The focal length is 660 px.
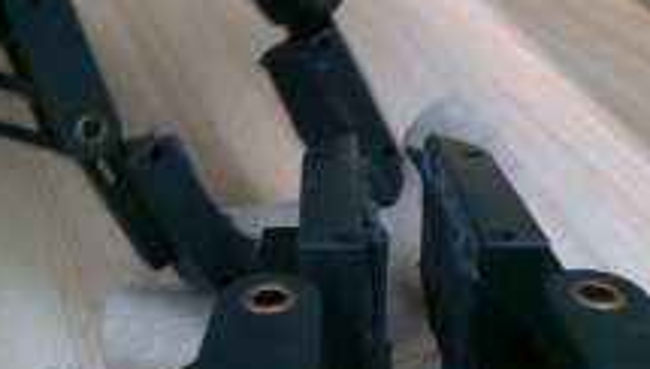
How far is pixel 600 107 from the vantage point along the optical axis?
0.19 meters

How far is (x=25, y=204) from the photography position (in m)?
0.19

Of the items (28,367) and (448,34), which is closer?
(28,367)

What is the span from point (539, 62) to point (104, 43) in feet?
0.48

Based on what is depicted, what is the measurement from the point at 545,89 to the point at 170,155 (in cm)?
12.7

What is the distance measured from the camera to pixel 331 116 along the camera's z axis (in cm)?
13.8

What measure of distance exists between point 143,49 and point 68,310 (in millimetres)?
95

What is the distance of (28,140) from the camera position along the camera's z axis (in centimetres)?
11.4

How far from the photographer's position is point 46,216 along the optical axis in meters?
0.19

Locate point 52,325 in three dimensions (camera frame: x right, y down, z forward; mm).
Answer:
(-68, 35, 168)

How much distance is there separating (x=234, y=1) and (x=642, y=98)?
140mm

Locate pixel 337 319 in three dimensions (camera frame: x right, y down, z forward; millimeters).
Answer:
(1, 14, 69)

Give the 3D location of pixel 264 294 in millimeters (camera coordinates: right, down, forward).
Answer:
(-6, 11, 64)

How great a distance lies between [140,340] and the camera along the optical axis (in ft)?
0.42

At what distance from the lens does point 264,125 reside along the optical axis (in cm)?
19.9

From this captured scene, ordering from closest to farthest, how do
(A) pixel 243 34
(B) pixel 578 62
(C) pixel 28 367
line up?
(C) pixel 28 367 < (B) pixel 578 62 < (A) pixel 243 34

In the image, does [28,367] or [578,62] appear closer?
[28,367]

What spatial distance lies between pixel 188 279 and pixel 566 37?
150mm

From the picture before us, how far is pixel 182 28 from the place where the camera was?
9.00 inches

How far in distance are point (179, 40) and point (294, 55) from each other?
0.10 metres

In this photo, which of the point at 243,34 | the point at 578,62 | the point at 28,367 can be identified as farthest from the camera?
the point at 243,34

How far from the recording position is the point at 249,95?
207mm
